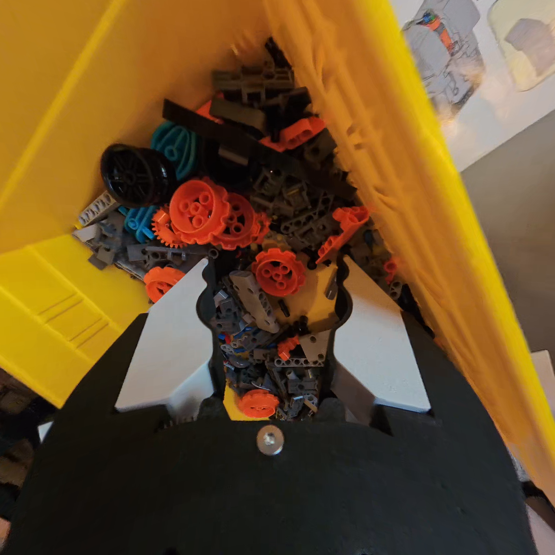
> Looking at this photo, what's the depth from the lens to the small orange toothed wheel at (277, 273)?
Depth: 162 millimetres.
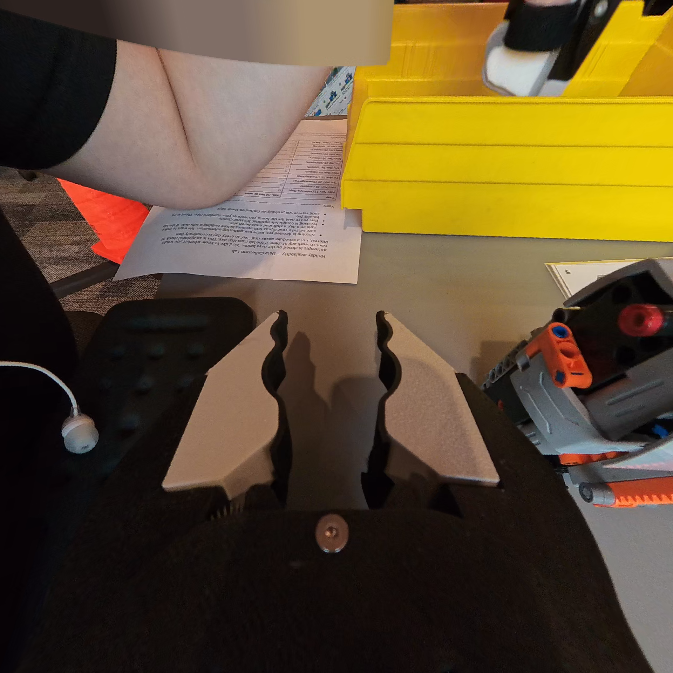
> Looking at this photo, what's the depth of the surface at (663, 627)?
Depth: 117 millimetres.
